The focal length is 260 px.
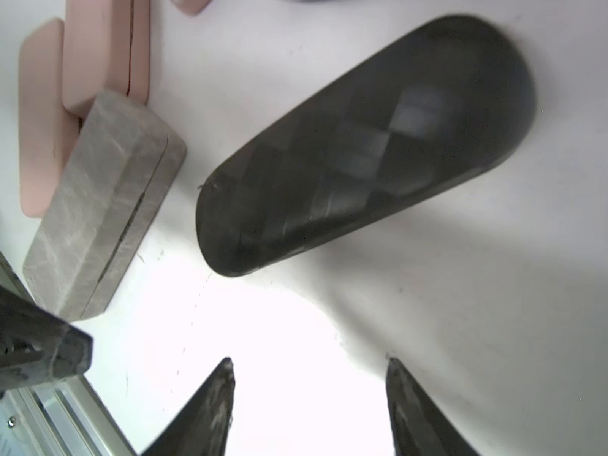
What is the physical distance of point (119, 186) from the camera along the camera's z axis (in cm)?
16.6

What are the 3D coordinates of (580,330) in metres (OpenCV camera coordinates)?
(0.111, 0.038, 0.103)

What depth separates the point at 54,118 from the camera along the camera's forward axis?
21.2cm

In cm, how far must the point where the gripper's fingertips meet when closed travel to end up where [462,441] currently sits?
5.2

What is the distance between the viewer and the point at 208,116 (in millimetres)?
178

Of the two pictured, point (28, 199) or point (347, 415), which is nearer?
point (347, 415)

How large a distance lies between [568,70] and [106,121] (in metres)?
0.255

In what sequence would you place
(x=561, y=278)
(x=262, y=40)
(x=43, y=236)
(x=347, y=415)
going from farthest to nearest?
(x=43, y=236) → (x=262, y=40) → (x=347, y=415) → (x=561, y=278)

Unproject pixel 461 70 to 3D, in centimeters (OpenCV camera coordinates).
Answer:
(6.2, -5.8, 10.0)

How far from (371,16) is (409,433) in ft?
0.573

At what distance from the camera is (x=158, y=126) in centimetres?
17.2

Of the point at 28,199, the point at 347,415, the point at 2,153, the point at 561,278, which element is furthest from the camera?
the point at 2,153

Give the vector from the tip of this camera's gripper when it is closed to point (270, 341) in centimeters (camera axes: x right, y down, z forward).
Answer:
(-2.0, 1.3, 5.7)

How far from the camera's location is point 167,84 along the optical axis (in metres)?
0.196

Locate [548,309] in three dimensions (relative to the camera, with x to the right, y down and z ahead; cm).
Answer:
(10.2, 3.1, 10.7)

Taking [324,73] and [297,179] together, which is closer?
[297,179]

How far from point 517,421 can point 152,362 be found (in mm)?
220

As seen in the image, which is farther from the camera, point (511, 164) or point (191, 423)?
point (511, 164)

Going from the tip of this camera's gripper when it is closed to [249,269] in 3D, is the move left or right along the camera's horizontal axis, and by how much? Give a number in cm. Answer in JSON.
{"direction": "left", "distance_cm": 3.0}

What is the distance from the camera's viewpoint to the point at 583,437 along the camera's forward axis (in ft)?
0.336

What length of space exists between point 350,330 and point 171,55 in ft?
0.732

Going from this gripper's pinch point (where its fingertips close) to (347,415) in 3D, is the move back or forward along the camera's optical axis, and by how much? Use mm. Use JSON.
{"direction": "forward", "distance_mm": 40}

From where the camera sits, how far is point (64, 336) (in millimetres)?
106

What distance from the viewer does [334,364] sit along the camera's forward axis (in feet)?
0.455

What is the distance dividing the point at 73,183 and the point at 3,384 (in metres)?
0.140

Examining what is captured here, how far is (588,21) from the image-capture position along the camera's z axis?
10.6 cm

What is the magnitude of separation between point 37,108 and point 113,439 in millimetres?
272
